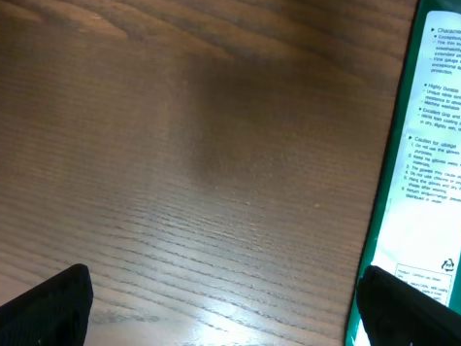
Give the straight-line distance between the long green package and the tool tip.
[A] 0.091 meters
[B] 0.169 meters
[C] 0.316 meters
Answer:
B
